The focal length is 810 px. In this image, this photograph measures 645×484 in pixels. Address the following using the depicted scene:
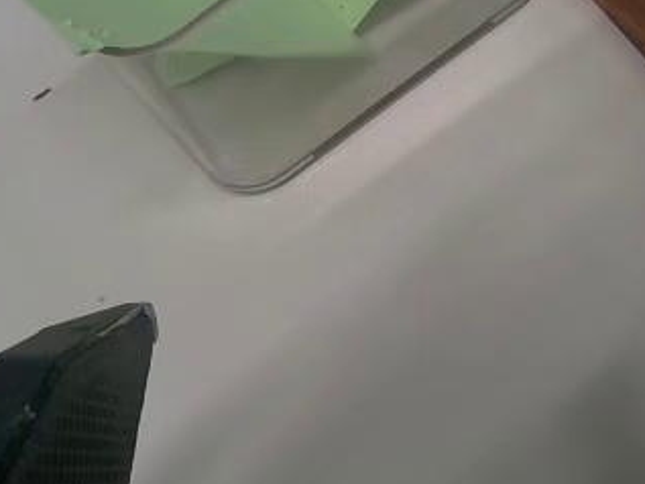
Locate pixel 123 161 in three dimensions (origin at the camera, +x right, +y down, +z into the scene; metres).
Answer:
(-0.047, -0.019, 0.193)

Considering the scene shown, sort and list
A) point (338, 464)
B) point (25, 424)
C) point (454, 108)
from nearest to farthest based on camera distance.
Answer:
point (25, 424) → point (338, 464) → point (454, 108)

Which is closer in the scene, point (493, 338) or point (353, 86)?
point (493, 338)

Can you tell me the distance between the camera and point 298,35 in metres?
0.17

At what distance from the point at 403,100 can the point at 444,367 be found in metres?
0.06

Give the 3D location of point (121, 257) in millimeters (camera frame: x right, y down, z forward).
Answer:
(-45, 3, 182)

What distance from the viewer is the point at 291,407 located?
0.15 meters

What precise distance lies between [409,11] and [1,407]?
139 mm

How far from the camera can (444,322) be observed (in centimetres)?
15.3

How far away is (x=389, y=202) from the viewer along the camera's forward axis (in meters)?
0.17

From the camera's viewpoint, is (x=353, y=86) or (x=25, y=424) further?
(x=353, y=86)

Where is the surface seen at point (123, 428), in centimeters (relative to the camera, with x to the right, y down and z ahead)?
(-2.3, 2.1, 9.2)

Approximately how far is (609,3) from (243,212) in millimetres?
93

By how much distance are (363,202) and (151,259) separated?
4.9cm

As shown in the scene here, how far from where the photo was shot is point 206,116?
184 millimetres

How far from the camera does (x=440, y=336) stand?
0.15m

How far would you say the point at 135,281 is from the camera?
17.8 centimetres

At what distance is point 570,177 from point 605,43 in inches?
1.29

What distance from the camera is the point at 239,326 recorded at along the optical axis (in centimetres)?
16.6

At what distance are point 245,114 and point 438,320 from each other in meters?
0.07

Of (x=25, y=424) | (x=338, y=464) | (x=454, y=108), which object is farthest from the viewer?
(x=454, y=108)

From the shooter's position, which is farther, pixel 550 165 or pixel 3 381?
pixel 550 165

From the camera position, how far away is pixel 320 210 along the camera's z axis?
173 millimetres
